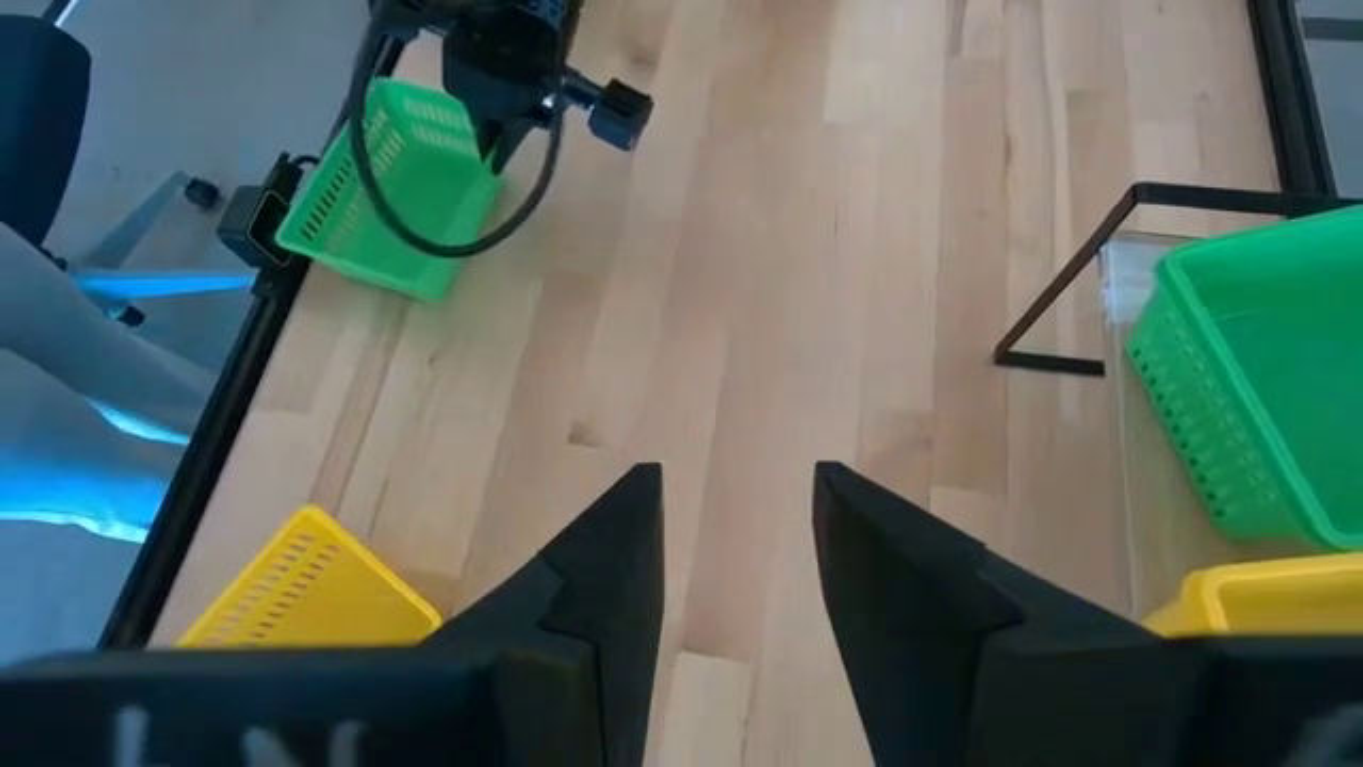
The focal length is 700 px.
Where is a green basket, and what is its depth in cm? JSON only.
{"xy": [1246, 337], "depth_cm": 28.7}
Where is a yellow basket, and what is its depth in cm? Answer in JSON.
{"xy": [314, 595], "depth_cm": 43.0}
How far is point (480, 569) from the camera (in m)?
0.44
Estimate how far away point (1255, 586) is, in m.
0.21
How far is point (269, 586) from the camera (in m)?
0.41
